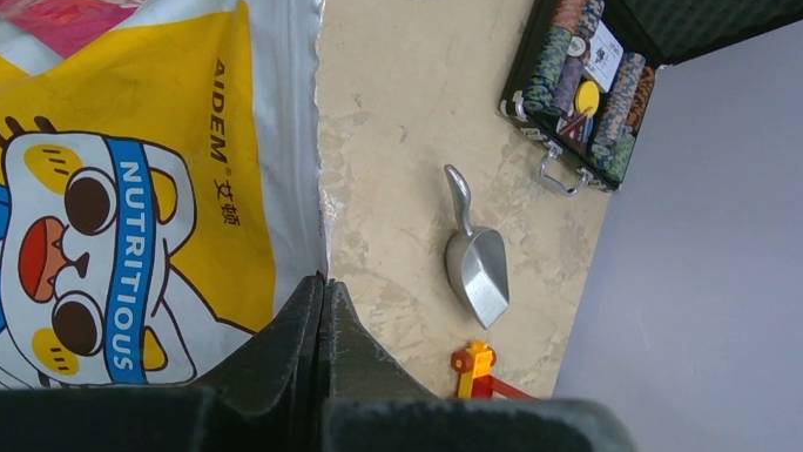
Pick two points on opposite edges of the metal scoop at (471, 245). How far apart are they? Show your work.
True size ≈ 7.3 cm
Edges: (446, 248), (503, 243)
Size in the image = √((503 - 446)² + (248 - 243)²) = 57 px
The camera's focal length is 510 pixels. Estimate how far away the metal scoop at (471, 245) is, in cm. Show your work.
Distance from the camera = focal length × true size / size in the image = 510 × 7.3 / 57 = 65.3 cm
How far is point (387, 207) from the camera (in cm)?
54.7
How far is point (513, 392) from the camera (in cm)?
66.3
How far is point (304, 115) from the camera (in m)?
0.147
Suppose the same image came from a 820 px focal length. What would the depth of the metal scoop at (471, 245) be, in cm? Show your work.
Distance from the camera = focal length × true size / size in the image = 820 × 7.3 / 57 = 105.0 cm
